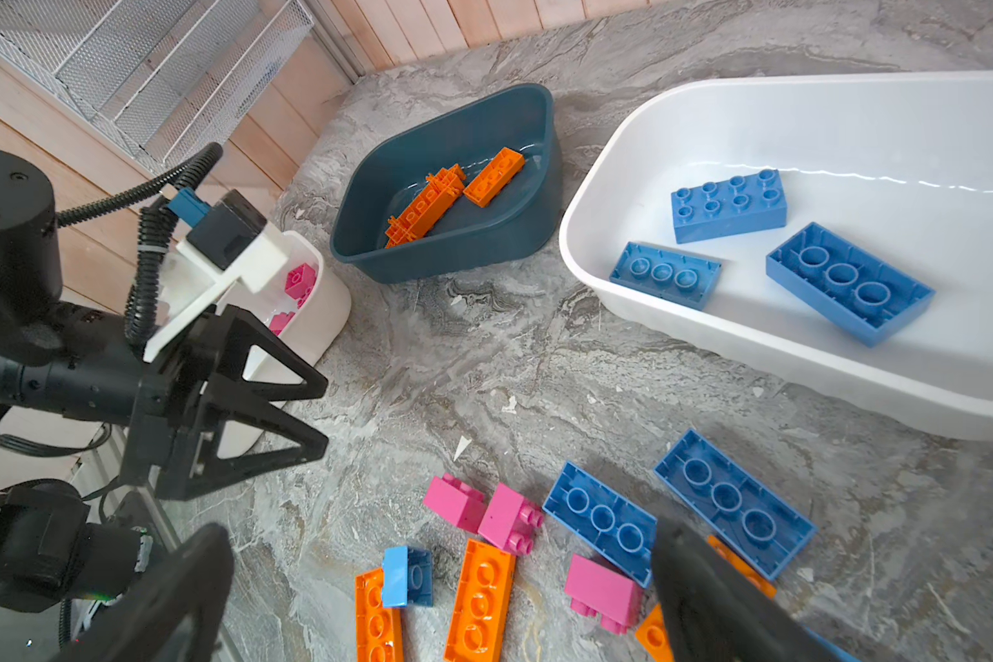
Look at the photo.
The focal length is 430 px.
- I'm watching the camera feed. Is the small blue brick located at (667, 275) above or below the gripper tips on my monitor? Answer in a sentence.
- The small blue brick located at (667, 275) appears above the gripper tips in the photo.
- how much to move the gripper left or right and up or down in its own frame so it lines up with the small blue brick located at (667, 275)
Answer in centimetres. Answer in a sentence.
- To line the gripper up with the small blue brick located at (667, 275) in its own frame, it should move 16.5 cm to the right and 3.5 cm down.
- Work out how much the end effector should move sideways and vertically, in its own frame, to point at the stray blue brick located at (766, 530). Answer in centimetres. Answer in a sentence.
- Aligning the claw with the stray blue brick located at (766, 530) in the tool frame takes 16.5 cm to the right and 10.4 cm down.
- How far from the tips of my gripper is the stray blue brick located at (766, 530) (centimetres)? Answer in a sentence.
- The stray blue brick located at (766, 530) is located 21.0 cm from the end effector's fingertips.
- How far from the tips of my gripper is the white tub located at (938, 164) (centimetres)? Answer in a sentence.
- The white tub located at (938, 164) is located 34.2 cm from the end effector's fingertips.
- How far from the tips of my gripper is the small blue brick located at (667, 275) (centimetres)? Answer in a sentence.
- The small blue brick located at (667, 275) is located 27.3 cm from the end effector's fingertips.
